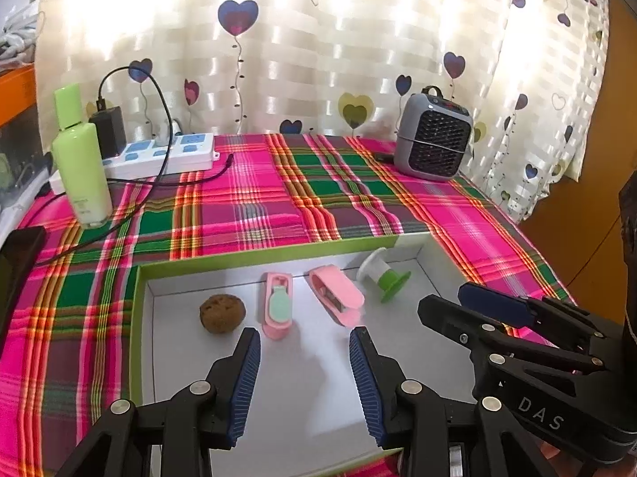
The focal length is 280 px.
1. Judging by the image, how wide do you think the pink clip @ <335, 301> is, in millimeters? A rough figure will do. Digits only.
27
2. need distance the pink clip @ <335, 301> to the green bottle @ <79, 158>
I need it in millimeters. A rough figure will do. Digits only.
262
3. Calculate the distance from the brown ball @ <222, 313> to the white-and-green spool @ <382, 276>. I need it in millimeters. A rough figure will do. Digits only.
117
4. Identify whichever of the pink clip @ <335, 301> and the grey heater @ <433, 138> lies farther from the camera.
grey heater
